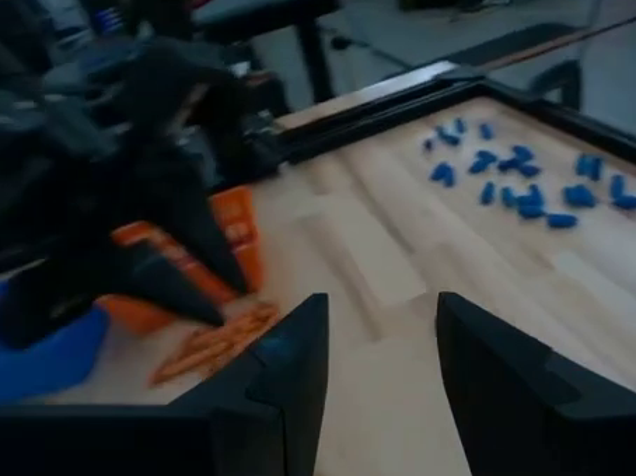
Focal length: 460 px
gripper has to go left to reach the blue basket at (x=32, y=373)? Write 1 for yes and 0 for no.
Answer:
1
My hand camera: how far up or down to the blue basket from my aim? [cm]
Answer:
17.7 centimetres down
Distance the end effector must still advance to come level with the blue basket? [cm]
Answer:
20.3 centimetres
